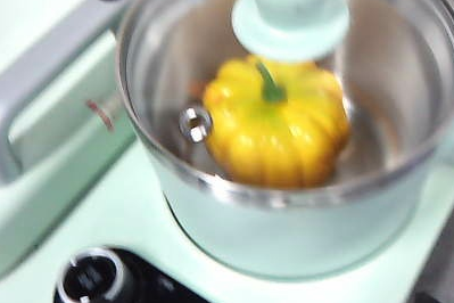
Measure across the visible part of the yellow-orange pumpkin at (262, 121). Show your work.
Actual size ≈ 7.4 cm
Edge pixels: (210, 115), (348, 132)
Size in the image = sqrt((348 - 210)^2 + (132 - 115)^2) = 139 px
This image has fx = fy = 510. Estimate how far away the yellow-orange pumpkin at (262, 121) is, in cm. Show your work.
Distance from the camera = focal length * actual size / size in the image = 510 * 7.4 / 139 = 27.2 cm
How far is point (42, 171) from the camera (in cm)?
27.3
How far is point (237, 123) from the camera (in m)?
0.263
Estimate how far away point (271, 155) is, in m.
0.261
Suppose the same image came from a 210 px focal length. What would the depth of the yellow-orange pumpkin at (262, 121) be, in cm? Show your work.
Distance from the camera = focal length * actual size / size in the image = 210 * 7.4 / 139 = 11.2 cm
